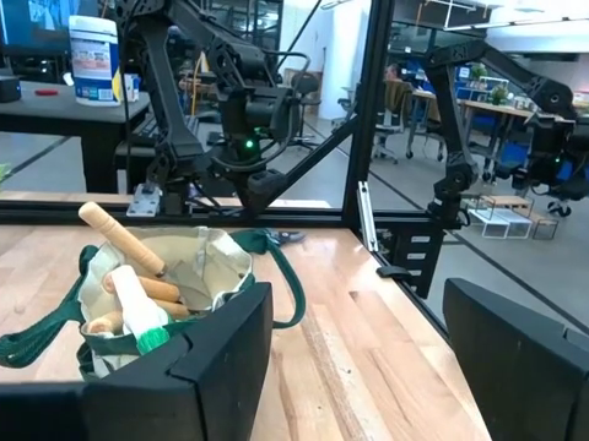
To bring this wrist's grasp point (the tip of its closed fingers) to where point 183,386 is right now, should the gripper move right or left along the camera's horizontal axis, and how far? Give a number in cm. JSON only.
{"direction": "left", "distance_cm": 3.3}

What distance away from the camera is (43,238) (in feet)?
2.219

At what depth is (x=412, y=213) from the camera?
0.922 m

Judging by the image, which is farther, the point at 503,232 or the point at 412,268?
the point at 503,232

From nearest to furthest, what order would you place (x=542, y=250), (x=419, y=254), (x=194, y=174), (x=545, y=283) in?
(x=194, y=174), (x=419, y=254), (x=545, y=283), (x=542, y=250)

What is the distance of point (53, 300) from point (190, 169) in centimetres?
31.2

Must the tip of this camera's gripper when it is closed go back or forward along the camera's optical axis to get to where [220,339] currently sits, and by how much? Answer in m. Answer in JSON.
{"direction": "back", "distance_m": 0.036}

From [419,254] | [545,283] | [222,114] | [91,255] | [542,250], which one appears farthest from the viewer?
[542,250]

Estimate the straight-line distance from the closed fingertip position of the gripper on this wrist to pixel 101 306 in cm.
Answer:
25.2

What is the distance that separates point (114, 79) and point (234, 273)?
0.944 m

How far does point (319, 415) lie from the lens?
38.3 cm

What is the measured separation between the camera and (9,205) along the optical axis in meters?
0.747

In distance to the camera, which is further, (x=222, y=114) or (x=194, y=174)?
(x=194, y=174)

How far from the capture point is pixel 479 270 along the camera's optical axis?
2.636m

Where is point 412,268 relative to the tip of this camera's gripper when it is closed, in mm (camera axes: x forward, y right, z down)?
(805, 260, 93)

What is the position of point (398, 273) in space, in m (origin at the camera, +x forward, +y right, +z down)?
(0.665, 0.176, 0.091)

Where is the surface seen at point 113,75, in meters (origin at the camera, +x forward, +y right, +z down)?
(1.086, -0.480, -0.387)

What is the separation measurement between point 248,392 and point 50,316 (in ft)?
0.783

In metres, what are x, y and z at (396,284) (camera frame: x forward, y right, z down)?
(0.641, 0.168, 0.105)

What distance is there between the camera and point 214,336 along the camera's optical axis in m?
0.075

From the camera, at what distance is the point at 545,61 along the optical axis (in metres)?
4.675

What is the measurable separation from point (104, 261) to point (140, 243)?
0.125 ft

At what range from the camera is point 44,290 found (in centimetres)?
53.8

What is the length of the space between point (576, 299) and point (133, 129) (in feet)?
8.715

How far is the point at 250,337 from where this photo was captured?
0.085 meters

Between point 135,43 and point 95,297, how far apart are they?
0.556 meters

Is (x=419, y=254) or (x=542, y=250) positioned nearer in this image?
(x=419, y=254)
